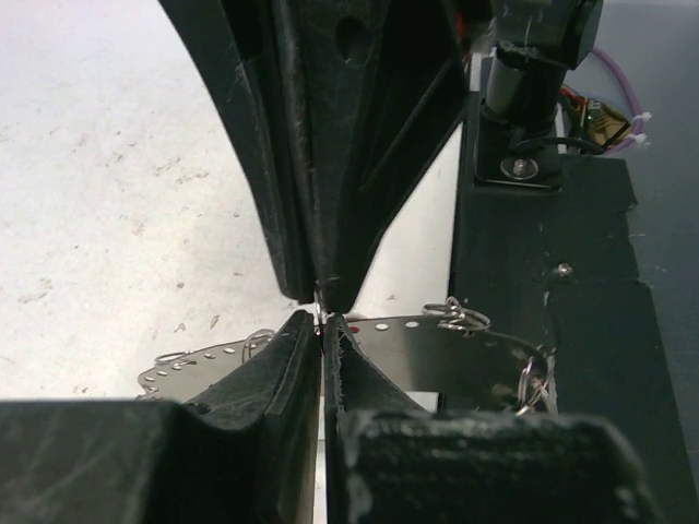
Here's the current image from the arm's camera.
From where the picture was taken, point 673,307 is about 0.322 metres away.
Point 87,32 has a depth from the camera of 0.617 metres.
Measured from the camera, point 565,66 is 0.363 metres away.
